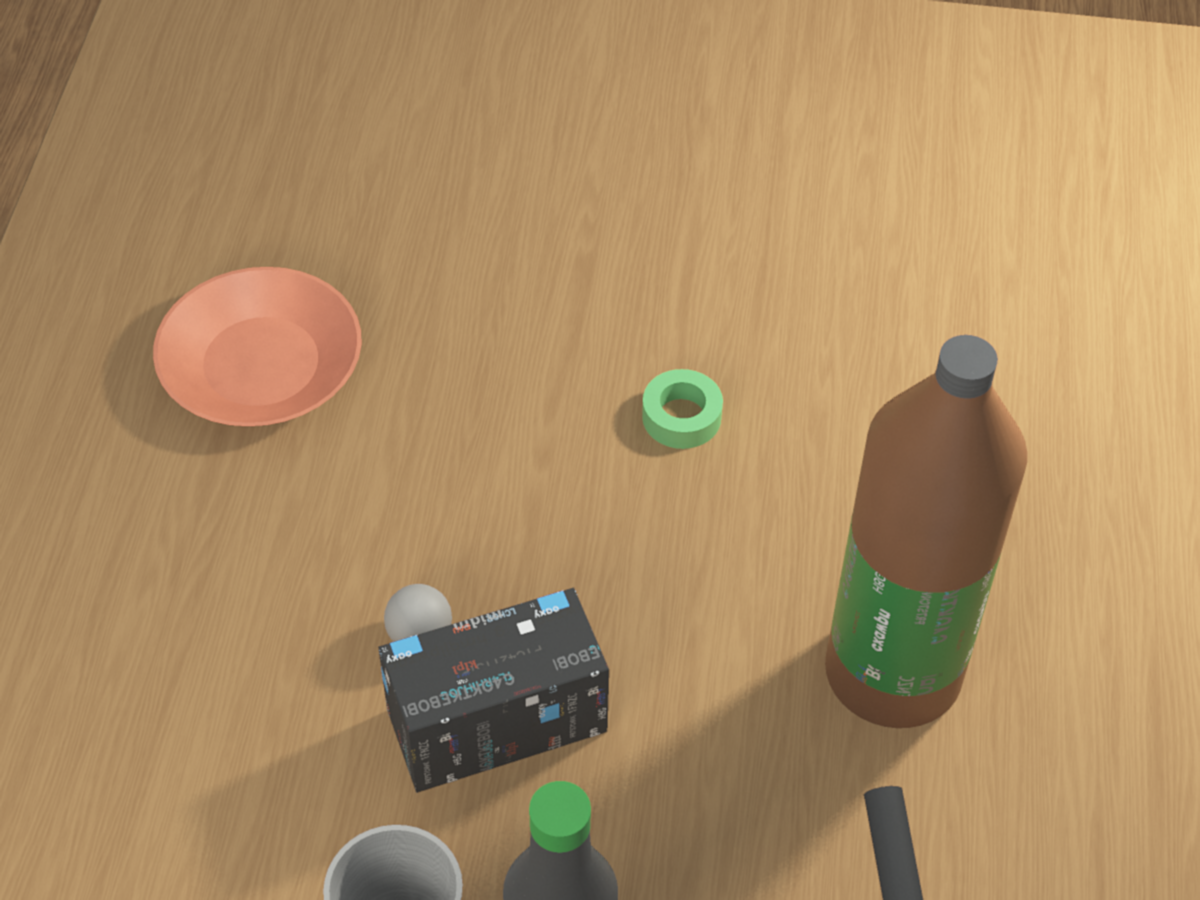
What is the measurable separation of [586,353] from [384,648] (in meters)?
0.325

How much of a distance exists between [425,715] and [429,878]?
10.0cm

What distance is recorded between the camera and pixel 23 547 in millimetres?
1381

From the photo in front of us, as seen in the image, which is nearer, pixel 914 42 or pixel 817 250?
pixel 817 250

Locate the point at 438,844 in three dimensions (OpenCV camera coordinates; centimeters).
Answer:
(-8.8, 21.4, 113.7)

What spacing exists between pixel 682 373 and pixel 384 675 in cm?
32.7

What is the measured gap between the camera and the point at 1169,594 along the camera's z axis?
1.370 m

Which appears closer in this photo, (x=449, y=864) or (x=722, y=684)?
(x=449, y=864)

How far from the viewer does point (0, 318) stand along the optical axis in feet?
4.920

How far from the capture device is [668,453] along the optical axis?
1434 mm

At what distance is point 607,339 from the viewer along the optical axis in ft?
4.904

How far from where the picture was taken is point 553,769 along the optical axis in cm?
128.7

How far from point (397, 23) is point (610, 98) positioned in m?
0.192

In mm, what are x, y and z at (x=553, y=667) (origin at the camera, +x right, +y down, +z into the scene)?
(-28, 129, 1242)

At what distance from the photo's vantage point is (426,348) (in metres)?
1.488

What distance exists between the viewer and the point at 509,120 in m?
1.627

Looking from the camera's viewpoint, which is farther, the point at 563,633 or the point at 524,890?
the point at 563,633

